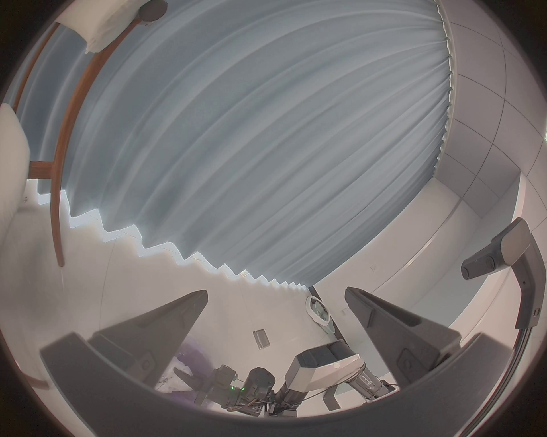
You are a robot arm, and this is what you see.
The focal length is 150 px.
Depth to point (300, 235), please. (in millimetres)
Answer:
Roughly 1026 mm from the viewpoint.
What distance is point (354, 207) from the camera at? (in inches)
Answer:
42.7 in, roughly.
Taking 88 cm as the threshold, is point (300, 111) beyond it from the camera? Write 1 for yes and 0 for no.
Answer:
0
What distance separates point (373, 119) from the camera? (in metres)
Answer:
It's about 0.627 m away.
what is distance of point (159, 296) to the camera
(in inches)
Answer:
I'd estimate 19.0 in.
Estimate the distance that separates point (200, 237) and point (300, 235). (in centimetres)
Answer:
That's roughly 65.0 cm.
